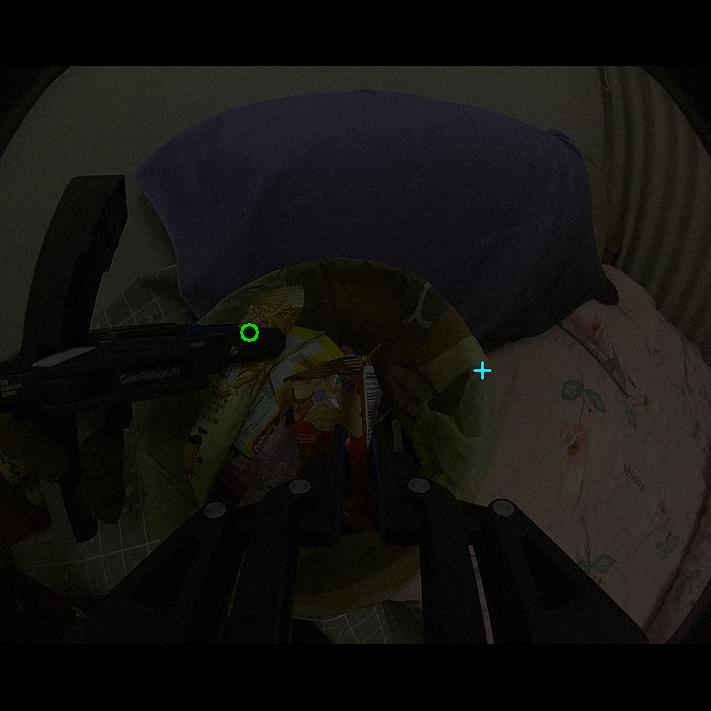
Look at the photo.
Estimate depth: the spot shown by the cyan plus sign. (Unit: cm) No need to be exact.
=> Judging by eye, the spot shown by the cyan plus sign is 11 cm from the camera.
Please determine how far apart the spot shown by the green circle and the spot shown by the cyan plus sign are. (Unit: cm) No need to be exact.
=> The spot shown by the green circle and the spot shown by the cyan plus sign sit about 12 cm from each other.
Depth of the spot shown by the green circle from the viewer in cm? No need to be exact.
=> The spot shown by the green circle lies at roughly 14 cm from the camera.
